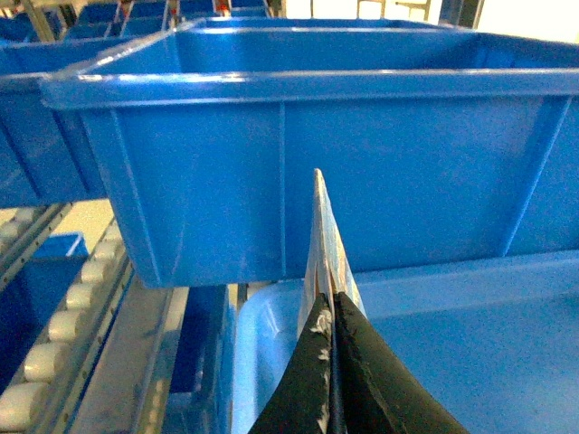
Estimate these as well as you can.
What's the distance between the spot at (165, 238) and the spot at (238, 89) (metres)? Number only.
0.126
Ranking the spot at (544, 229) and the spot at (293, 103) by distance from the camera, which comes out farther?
spot at (544, 229)
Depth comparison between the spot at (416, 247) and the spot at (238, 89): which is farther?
spot at (416, 247)
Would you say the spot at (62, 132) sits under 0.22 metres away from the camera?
No.
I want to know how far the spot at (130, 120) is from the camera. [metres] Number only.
0.217
